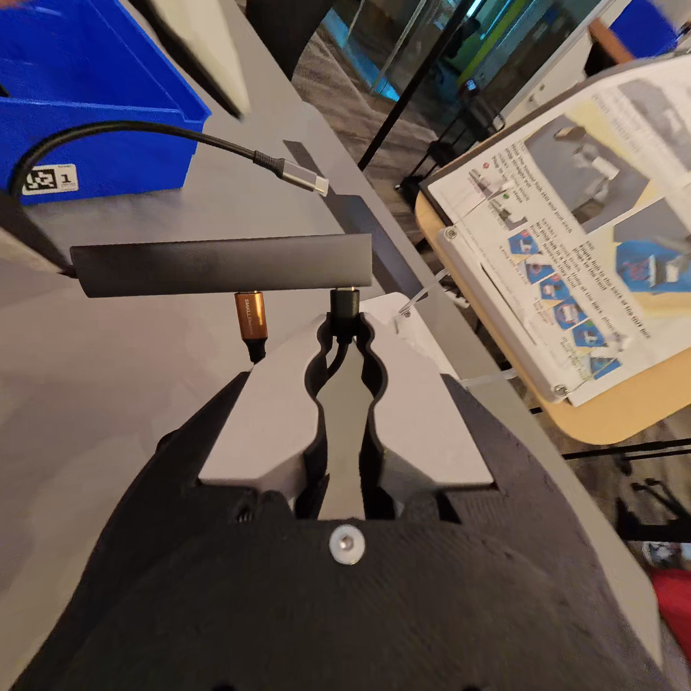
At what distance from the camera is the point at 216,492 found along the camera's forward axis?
2.40 inches

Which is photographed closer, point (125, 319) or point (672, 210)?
point (125, 319)

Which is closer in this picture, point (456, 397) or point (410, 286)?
point (456, 397)

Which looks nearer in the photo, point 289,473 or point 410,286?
point 289,473

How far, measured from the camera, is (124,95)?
0.343 metres

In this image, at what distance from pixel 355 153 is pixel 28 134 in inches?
97.30

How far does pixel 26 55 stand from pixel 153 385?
0.399 meters

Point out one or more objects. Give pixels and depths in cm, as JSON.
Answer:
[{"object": "black usb-c plug", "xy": [344, 303], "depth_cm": 12.5}, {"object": "slim dark-grey hub", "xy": [224, 267], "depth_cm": 11.7}, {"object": "copper-coloured plug", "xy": [250, 316], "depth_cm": 12.6}]

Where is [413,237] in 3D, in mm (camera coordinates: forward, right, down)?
(2163, 506, -807)

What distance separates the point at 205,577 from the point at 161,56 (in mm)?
449

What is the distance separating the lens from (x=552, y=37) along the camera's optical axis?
2943mm

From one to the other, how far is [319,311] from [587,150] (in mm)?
347

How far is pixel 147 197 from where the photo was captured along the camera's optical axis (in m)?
0.333

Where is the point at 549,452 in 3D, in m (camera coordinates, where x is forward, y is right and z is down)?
(0.555, 0.389, 0.205)

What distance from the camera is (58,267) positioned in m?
0.089

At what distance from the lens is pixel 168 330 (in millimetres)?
282

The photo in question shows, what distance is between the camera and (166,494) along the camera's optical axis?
0.060 metres

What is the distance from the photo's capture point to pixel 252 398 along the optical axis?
0.275 feet
